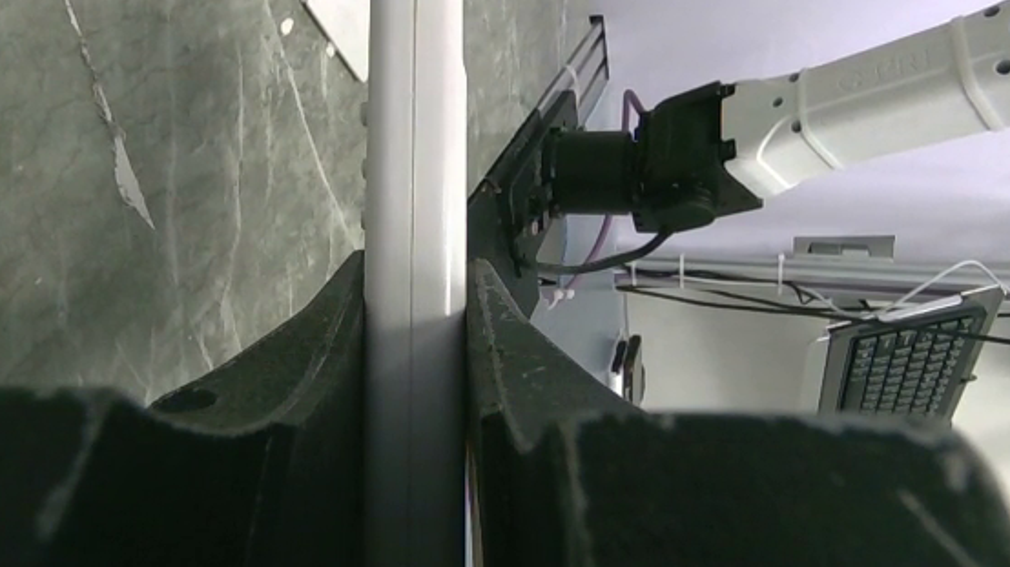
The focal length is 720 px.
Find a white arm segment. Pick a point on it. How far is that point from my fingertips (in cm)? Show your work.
Where the fingertips would meet: at (426, 272), depth ≈ 14.9 cm
White arm segment: at (958, 81), depth ≈ 36.0 cm
Ahead = object depth - fingertip depth = 36.0 - 14.9 = 21.1 cm
Right of the fingertips ≈ 26.2 cm
Down from the fingertips ≈ -7.2 cm
Straight-line distance = √(ahead² + right² + down²) = √(21.1² + 26.2² + (-7.2)²) = 34.4 cm
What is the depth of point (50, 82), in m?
0.164
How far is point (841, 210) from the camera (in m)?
0.800
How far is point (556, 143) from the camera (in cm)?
52.4
